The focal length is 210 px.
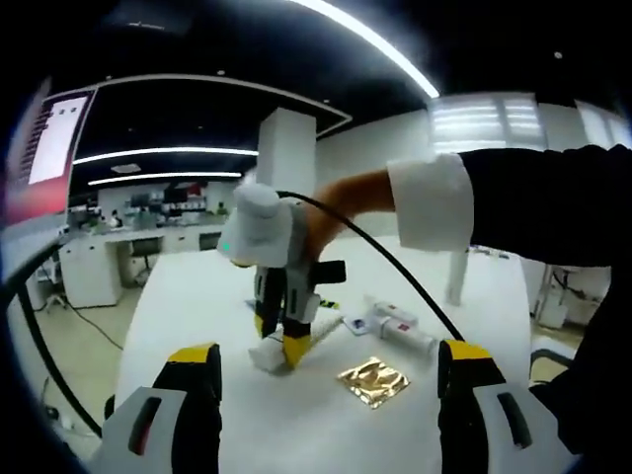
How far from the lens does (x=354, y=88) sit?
2.300 m

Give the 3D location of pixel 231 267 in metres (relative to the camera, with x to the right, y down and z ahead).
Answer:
(-0.318, 0.058, 0.656)

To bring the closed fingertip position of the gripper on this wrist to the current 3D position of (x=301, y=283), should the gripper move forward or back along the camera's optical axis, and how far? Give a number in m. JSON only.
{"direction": "forward", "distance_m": 0.085}

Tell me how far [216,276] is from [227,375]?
411 millimetres

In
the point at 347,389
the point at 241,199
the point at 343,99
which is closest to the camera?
the point at 241,199

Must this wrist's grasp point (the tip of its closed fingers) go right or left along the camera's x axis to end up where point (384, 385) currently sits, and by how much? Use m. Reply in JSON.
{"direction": "right", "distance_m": 0.068}

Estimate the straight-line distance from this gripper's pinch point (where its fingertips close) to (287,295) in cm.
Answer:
10.1

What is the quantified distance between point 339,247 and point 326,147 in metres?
3.397

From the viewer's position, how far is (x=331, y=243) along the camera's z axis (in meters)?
1.243

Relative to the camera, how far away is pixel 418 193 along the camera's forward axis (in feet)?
0.584

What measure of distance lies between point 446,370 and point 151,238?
2912 mm

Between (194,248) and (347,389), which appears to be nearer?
(347,389)

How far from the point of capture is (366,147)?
122.23 inches

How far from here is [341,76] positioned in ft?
6.684

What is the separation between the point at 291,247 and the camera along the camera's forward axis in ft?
0.638

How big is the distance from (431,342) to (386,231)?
2.865 m

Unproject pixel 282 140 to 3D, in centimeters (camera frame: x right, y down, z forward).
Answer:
(-62.3, -158.5, 270.3)

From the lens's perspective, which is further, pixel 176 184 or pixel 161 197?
pixel 176 184

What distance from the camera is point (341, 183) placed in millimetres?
217

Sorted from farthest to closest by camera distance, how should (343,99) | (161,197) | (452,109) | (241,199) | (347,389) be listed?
(161,197) > (343,99) > (452,109) > (347,389) > (241,199)

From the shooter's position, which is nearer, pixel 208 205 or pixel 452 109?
pixel 452 109

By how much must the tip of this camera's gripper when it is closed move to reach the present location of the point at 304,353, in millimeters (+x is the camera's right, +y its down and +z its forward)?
(-22, 68, 95)

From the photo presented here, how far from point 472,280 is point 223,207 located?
225.37 inches

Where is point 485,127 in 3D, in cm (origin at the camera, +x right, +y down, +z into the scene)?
(196.4, -150.4, 167.8)

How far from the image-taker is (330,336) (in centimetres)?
30.2

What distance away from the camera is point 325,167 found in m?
3.887

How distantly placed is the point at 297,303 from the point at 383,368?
0.134 meters
